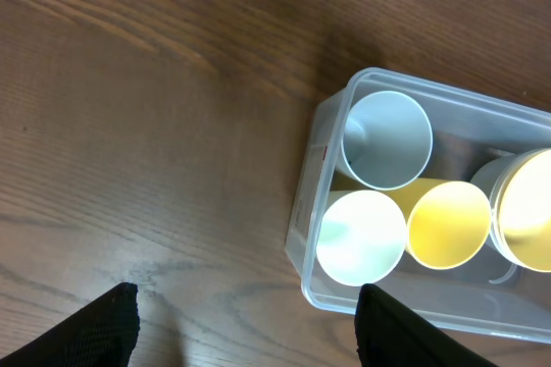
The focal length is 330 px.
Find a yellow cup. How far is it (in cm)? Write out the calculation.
Location: (445, 205)
Edge pixels: (429, 178), (462, 263)
Size in the image = √((462 - 429)² + (263 - 178)²) = 91 px
True size ≈ 7.4 cm
Depth = focal length × true size / size in the image = 330 × 7.4 / 91 = 26.8 cm
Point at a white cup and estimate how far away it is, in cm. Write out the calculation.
Location: (363, 233)
Edge pixels: (352, 285), (373, 190)
Size in the image = √((373 - 352)² + (285 - 190)²) = 97 px
True size ≈ 7.7 cm
Depth = focal length × true size / size in the image = 330 × 7.7 / 97 = 26.2 cm
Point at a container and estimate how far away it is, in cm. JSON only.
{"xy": [483, 299], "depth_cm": 37.5}
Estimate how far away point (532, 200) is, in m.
0.319
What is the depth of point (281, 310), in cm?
35.4
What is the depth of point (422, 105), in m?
0.286
